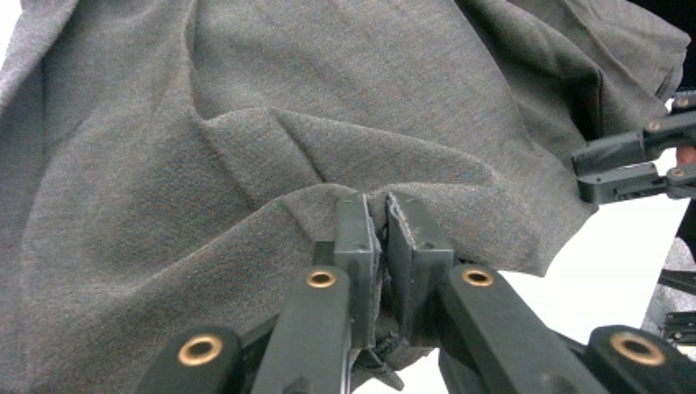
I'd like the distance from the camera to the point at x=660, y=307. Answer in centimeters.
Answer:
123.4 cm
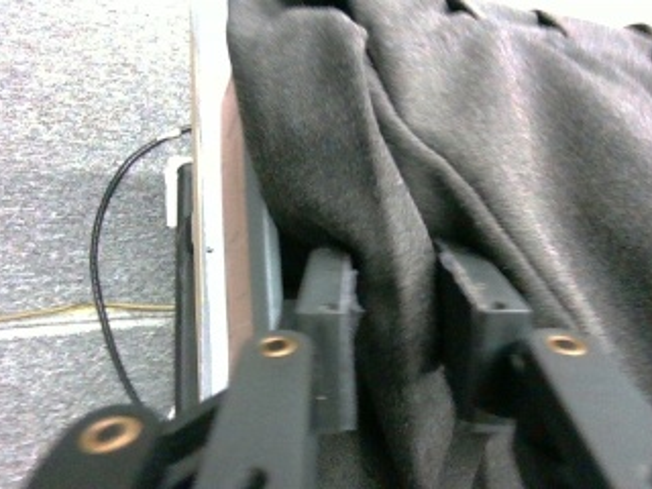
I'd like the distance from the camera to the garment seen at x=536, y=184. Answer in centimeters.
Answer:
11.4 cm
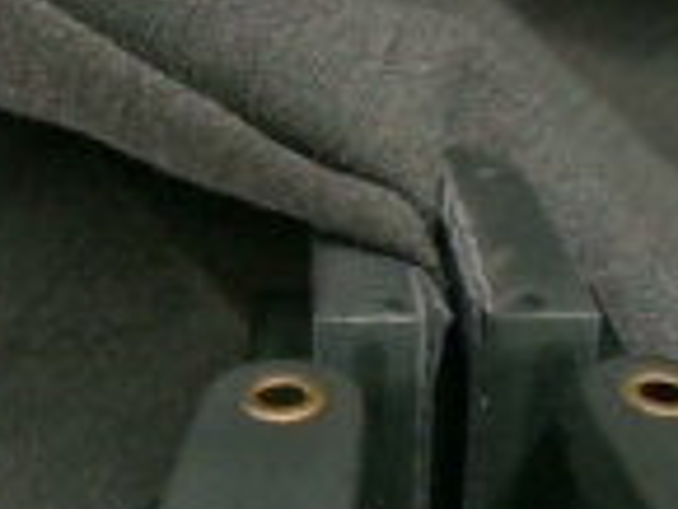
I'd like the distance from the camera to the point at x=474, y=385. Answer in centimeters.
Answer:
8.4 cm
